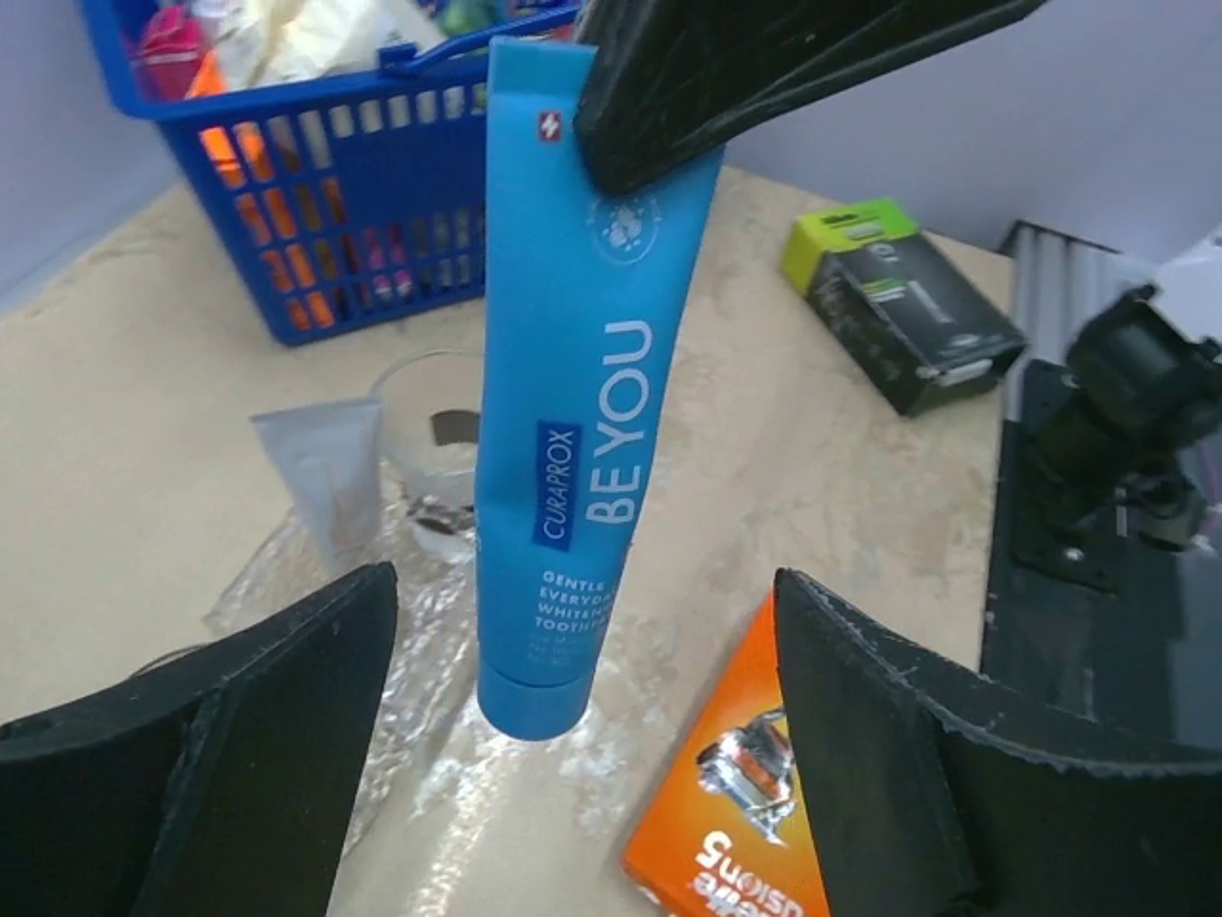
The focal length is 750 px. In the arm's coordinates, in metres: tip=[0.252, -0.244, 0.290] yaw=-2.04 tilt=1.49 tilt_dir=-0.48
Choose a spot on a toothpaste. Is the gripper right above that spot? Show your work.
Toothpaste: at (587, 272)
Where the gripper would land: (582, 587)
Offset right in the image: about -0.002 m
Offset up in the image: about 0.021 m
Image right, in the arm's axes = (cos(yaw), sin(yaw)) = (cos(-2.04), sin(-2.04)) = (-0.452, -0.892)
Image up, in the arm's axes = (-sin(yaw), cos(yaw)) = (0.892, -0.452)
Move = offset right * image right + offset up * image up = -0.002 * (-0.452, -0.892) + 0.021 * (0.892, -0.452) = (0.020, -0.008) m
Goal = tip + move = (0.252, -0.244) + (0.020, -0.008) = (0.272, -0.252) m
Length of the move = sqrt(0.020^2 + (-0.008)^2) = 0.022 m
Lined up (within 0.02 m)? 0.022 >= 0.02, so no
